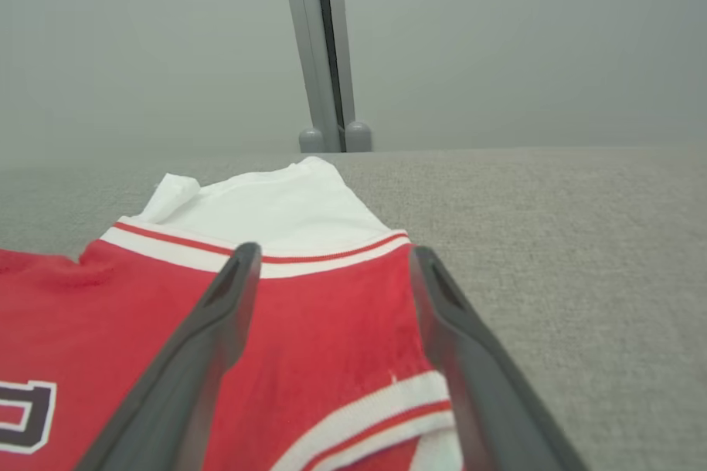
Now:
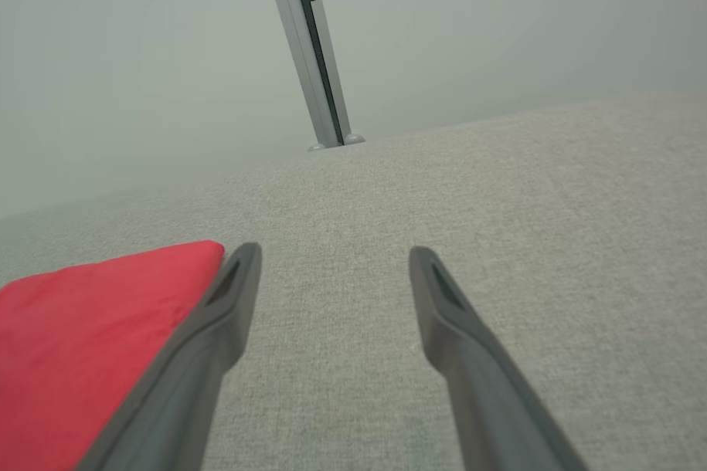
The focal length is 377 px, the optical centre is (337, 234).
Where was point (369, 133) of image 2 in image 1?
[376, 124]
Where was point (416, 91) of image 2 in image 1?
[444, 80]
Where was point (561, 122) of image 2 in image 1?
[670, 188]
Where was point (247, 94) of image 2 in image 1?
[228, 53]
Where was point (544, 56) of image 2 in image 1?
[615, 61]
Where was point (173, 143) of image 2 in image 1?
[134, 101]
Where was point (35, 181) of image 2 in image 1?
out of view
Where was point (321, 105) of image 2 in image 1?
[320, 80]
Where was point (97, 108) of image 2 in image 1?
[43, 45]
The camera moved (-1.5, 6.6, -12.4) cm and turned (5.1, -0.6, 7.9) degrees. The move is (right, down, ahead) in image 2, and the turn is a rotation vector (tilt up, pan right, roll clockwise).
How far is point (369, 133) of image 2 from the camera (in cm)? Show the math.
Match in image 1: (376, 124)
Lens distortion: small
With the camera's turn undone = (376, 124) rotated by (-5.1, 0.6, -7.9) degrees = (366, 155)
Disparity in y = 155 − 133 = 22 px
Pixels from centre = 155 − 234 = -79 px
Depth = (focal length × move down − pixels from centre × move ahead) ÷ disparity = (377 × 6.6 − (-79) × (-12.4)) ÷ 22 = (2488.2 − 979.6) ÷ 22 = 1508.6 ÷ 22 = 68.6 cm
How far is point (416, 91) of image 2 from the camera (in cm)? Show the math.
Match in image 1: (444, 80)
Lens distortion: small
With the camera's turn undone = (444, 80) rotated by (-5.1, 0.6, -7.9) degrees = (425, 105)
Disparity in y = 105 − 91 = 14 px
Pixels from centre = 105 − 234 = -129 px
Depth = (focal length × move down − pixels from centre × move ahead) ÷ disparity = (377 × 6.6 − (-129) × (-12.4)) ÷ 14 = (2488.2 − 1599.6) ÷ 14 = 888.6 ÷ 14 = 63.5 cm
